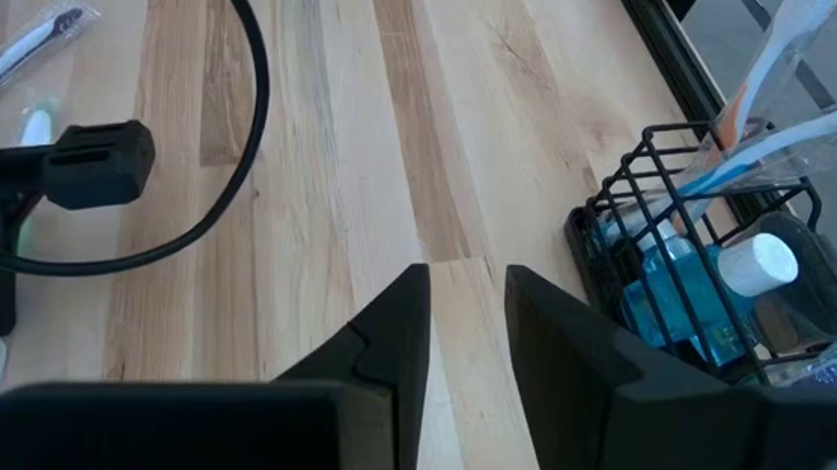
Side of the toothbrush at (x=54, y=26) with respect to the end effector: left or right? Answer: Left.
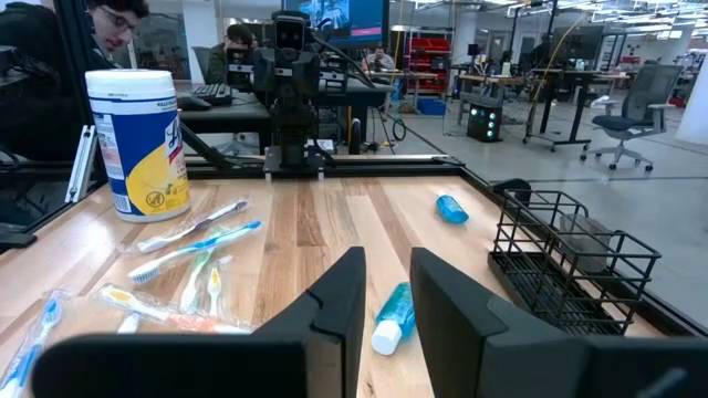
Side of the white toothbrush at (x=215, y=280) with respect to the end effector: left or right? Answer: Left.
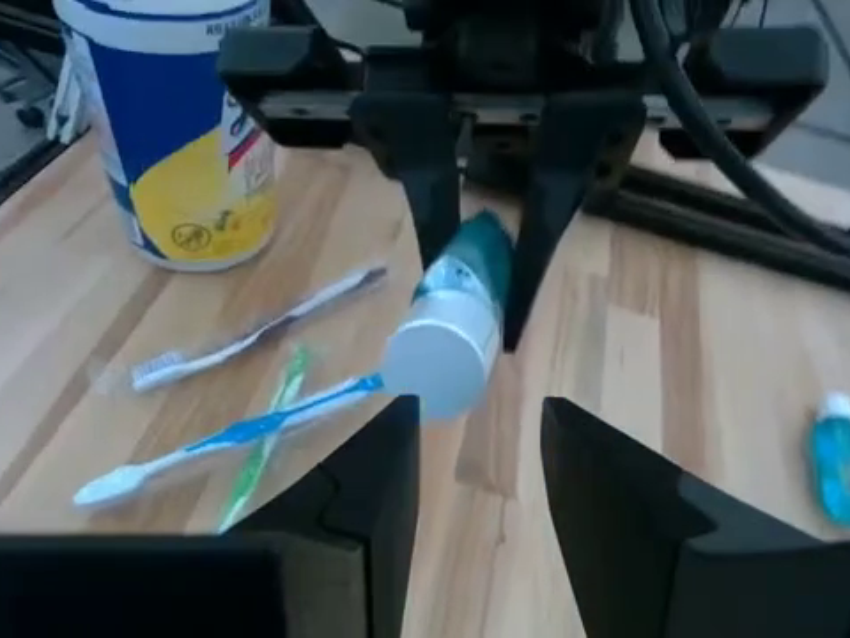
Side of the small blue bottle at (x=838, y=443) with respect to the end effector: left or right? Answer: Right.
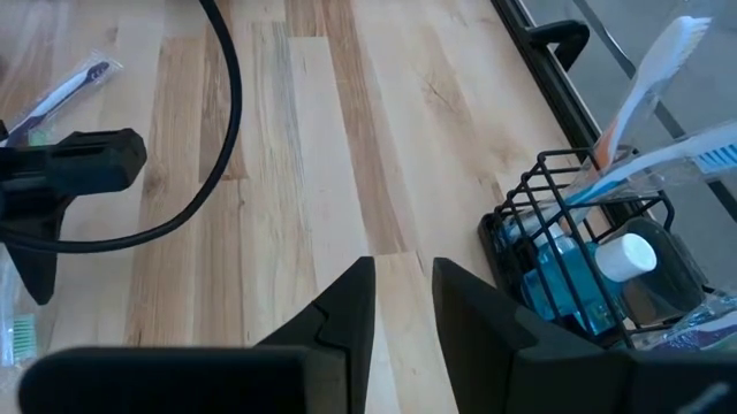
Side of the toothbrush at (x=58, y=98) with respect to the end effector: left or right? Answer: Left.
